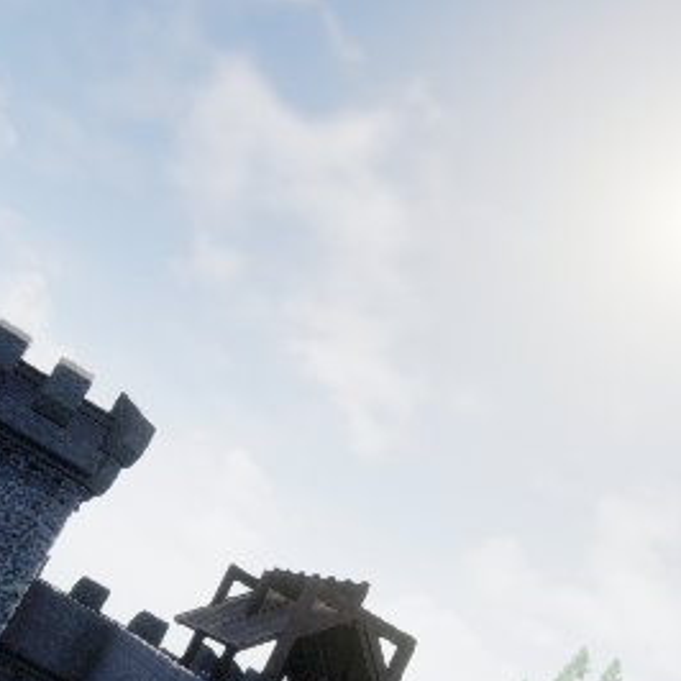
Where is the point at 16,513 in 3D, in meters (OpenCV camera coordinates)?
(-11.01, 5.94, 25.88)

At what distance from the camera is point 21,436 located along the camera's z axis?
85.5ft

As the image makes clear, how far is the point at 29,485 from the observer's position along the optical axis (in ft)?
86.2

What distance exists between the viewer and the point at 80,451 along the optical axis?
26810 millimetres

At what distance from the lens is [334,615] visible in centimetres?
1897

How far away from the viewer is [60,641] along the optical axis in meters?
27.8

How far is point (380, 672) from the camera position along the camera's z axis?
1918 centimetres

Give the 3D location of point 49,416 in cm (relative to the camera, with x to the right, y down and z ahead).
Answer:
(-990, 265, 2632)

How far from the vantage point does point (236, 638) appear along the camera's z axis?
61.7 feet

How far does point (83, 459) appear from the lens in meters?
26.8

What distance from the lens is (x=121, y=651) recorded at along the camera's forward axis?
2560 cm
